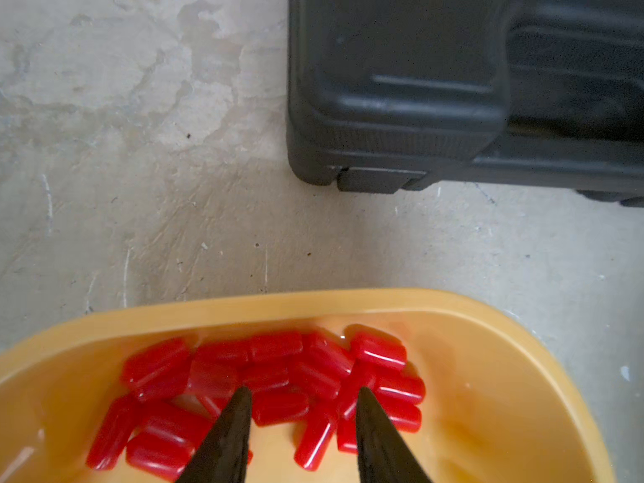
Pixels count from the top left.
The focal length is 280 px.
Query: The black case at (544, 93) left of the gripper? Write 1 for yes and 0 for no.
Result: 0
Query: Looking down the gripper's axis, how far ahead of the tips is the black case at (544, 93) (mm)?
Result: 80 mm
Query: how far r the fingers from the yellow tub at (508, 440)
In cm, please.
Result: 6.6 cm
